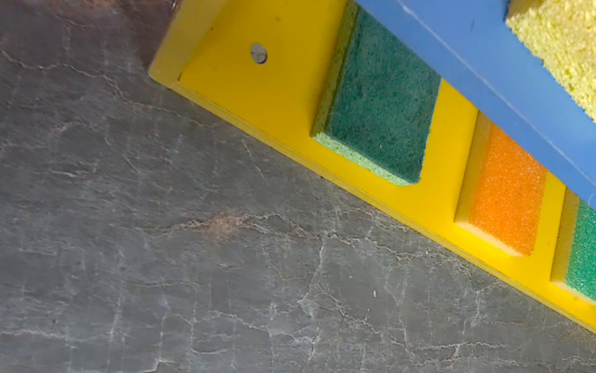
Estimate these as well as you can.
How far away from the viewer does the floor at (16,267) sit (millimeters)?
209 millimeters from the camera.
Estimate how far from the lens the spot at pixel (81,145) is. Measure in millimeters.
The spot at pixel (81,145) sits about 227 millimeters away.
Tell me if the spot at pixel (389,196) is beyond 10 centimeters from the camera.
Yes
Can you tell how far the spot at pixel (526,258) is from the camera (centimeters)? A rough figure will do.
It's about 34 centimeters away.
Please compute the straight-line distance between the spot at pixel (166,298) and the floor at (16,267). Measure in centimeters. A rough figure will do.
Around 6 centimeters.
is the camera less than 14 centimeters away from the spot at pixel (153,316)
No
